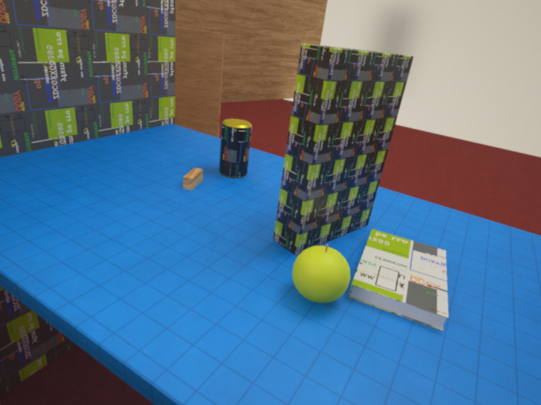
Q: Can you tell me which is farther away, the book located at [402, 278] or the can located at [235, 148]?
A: the can
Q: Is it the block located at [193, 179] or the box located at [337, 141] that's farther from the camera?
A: the block
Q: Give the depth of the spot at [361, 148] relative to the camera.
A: 56.7 cm
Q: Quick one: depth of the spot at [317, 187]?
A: 53.3 cm
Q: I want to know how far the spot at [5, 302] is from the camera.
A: 88.3 cm
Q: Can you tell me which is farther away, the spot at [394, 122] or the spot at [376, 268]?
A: the spot at [394, 122]
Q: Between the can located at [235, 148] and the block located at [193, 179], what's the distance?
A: 12.0 cm
